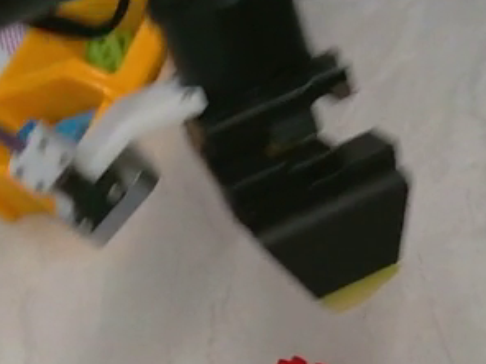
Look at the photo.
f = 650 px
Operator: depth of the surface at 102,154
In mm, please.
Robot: 248
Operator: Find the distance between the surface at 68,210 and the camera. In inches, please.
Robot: 10.0
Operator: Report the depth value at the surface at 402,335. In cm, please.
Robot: 35.2
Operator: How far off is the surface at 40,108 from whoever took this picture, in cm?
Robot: 68.7
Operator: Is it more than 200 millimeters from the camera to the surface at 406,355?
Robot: Yep
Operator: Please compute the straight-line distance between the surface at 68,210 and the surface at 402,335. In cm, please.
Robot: 20.1
